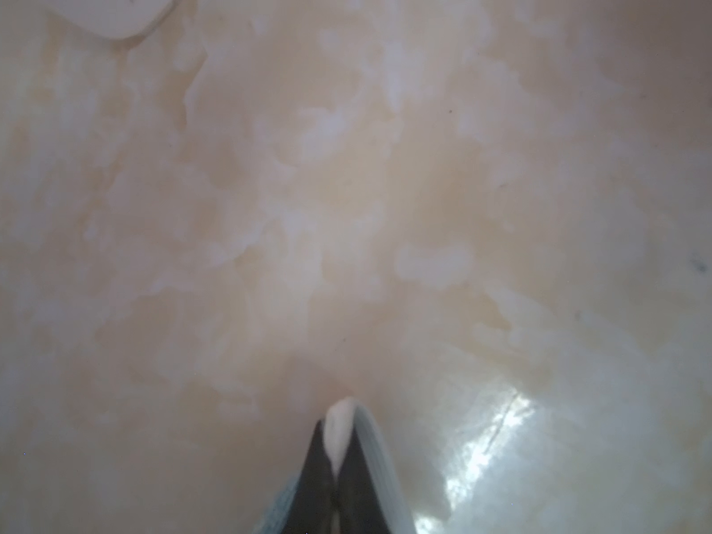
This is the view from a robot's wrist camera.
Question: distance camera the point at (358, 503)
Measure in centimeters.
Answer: Maybe 6.3 centimeters.

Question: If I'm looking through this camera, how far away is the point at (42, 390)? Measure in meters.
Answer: About 0.101 meters from the camera.

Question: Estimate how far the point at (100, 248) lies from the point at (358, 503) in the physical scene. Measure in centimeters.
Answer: Close to 11.5 centimeters.

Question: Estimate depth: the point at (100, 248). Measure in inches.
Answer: 4.1 inches.

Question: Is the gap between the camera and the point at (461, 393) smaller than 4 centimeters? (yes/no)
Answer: no

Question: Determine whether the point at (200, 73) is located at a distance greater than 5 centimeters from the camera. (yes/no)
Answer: yes

